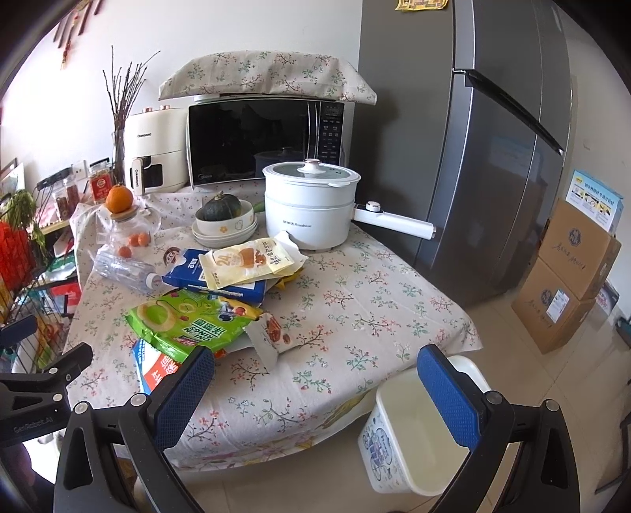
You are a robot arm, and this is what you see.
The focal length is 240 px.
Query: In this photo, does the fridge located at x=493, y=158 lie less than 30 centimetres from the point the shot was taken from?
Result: No.
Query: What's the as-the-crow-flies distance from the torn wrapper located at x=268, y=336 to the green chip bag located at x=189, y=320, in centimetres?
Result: 11.4 centimetres.
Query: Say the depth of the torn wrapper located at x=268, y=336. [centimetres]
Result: 32.6 centimetres.
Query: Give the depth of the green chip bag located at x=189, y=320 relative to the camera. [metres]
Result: 0.299 metres.
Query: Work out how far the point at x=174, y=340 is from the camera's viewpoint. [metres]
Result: 0.237 metres.
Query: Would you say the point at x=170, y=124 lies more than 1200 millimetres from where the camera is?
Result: No.
